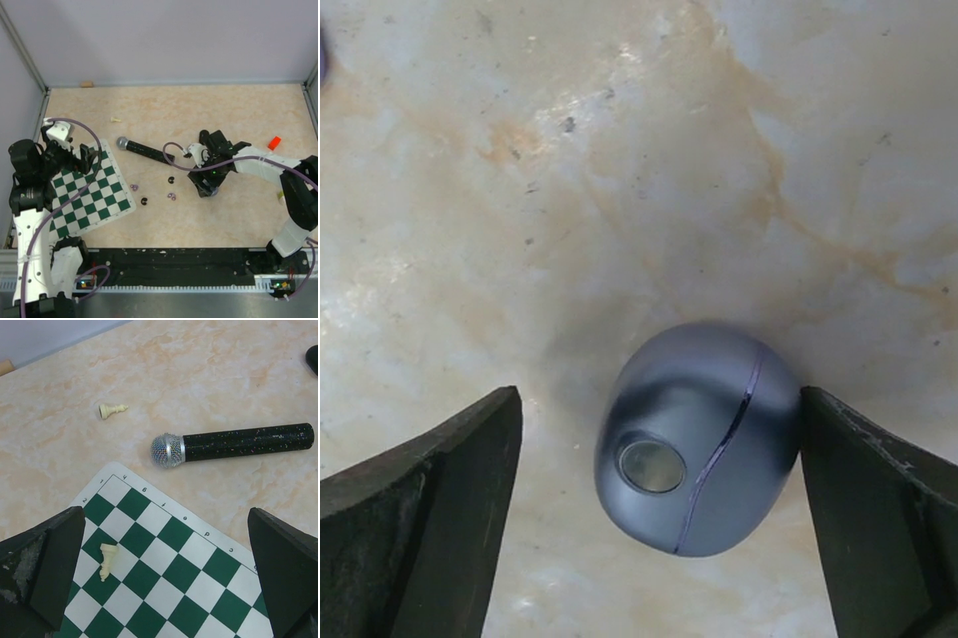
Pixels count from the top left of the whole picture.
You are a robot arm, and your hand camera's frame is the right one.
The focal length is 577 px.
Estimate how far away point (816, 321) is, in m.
0.141
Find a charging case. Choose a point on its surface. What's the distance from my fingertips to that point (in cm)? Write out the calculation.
Where the fingertips would meet: pixel (659, 402), depth ≈ 14.9 cm
Charging case: pixel (696, 452), depth ≈ 12.8 cm
Forward = object depth - fingertip depth = 12.8 - 14.9 = -2.1 cm
Right of the fingertips ≈ 0.9 cm
Down from the fingertips ≈ 0.8 cm
Straight-line distance = √(forward² + right² + down²) = √((-2.1)² + 0.9² + 0.8²) = 2.4 cm
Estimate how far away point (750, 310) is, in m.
0.143
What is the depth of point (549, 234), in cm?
14.2
